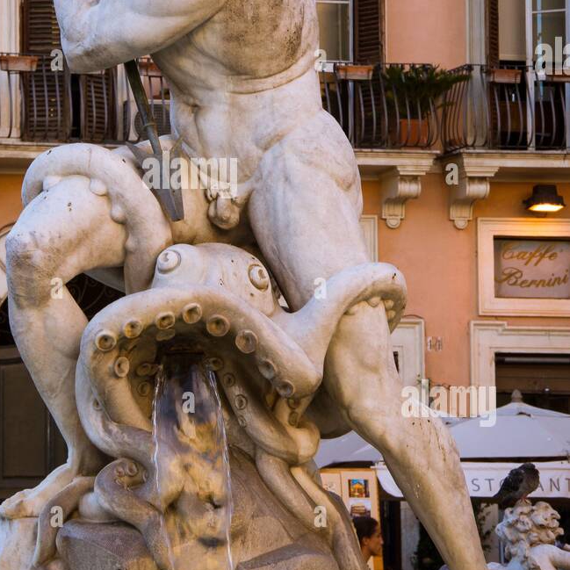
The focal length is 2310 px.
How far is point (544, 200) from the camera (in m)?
20.688
